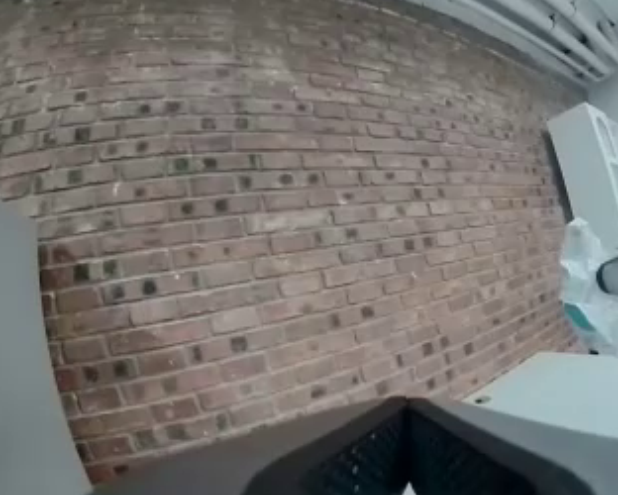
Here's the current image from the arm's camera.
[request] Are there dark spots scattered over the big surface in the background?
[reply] Yes, lots of them.
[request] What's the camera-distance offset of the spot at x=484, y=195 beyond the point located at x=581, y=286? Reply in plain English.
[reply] About 92.3 cm further away.
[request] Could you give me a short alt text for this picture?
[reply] A tilted wide-angle view of a worn brick wall with white furnishings at the right and a dark gripper at the bottom.
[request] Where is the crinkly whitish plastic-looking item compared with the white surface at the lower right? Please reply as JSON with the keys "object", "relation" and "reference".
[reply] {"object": "crinkly whitish plastic-looking item", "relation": "next to", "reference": "white surface at the lower right"}
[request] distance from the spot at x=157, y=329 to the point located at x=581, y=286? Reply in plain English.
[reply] Estimated: 79.0 cm.
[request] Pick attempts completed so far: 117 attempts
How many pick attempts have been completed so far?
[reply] So far, 117 attempts have been completed.
